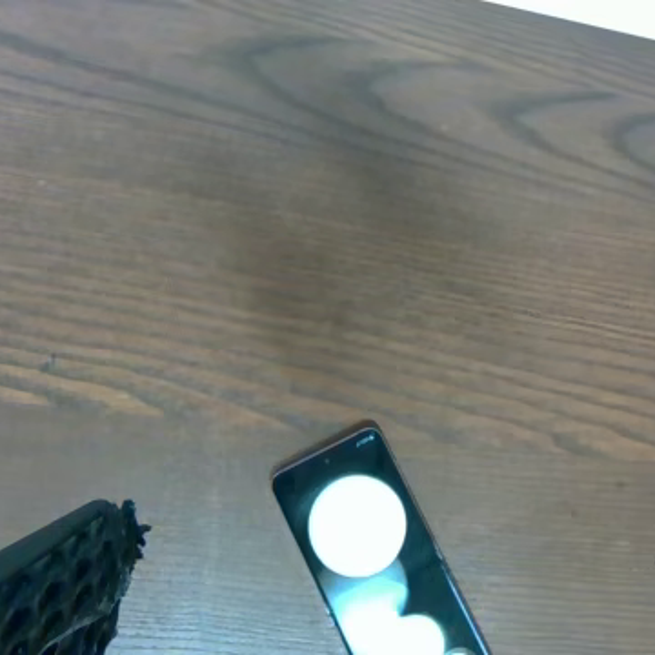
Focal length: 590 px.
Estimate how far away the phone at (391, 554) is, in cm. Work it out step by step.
Actual span ≈ 7.0 cm
Endpoints: (320, 590), (431, 535)
Apparent span = √((431 − 320)² + (590 − 535)²) = 124 px
Depth = focal length × actual span / apparent span = 590 × 7.0 / 124 = 33.3 cm
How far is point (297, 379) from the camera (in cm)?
36.1
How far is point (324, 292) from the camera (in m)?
0.380
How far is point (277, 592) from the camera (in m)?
0.327
